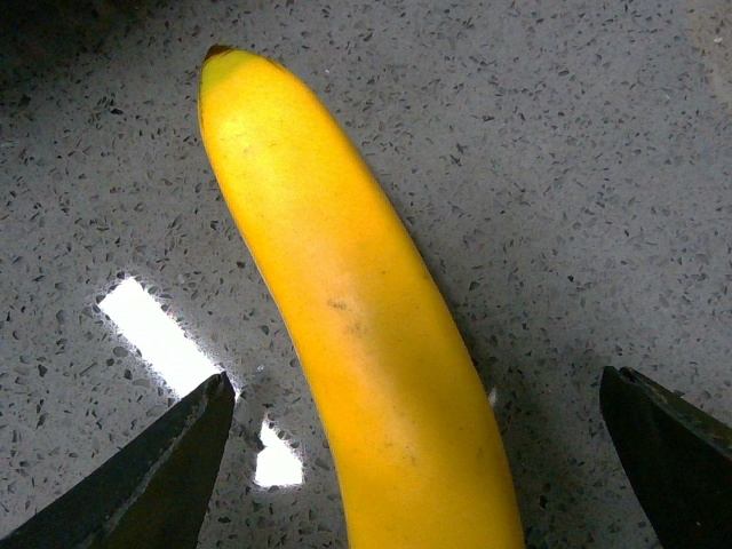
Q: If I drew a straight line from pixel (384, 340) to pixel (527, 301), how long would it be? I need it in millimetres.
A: 62 mm
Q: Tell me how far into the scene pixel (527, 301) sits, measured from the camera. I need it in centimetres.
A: 13.5 cm
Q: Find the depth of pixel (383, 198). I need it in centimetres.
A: 11.1 cm
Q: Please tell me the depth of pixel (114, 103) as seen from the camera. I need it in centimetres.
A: 14.0 cm
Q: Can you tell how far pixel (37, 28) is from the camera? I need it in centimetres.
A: 14.5 cm
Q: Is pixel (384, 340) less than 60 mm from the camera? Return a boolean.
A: False
